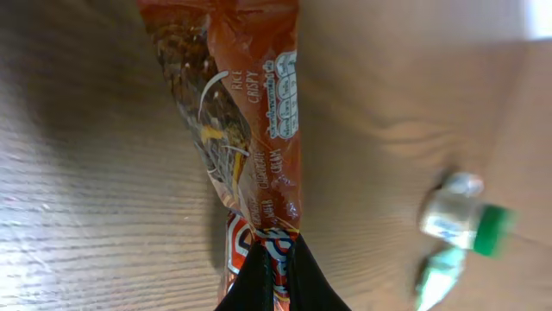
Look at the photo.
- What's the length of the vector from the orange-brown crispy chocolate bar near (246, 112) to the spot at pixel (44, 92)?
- about 78 mm
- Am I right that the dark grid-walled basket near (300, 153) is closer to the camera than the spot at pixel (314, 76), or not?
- not in the image
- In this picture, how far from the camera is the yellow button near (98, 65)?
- no yellow button in this image
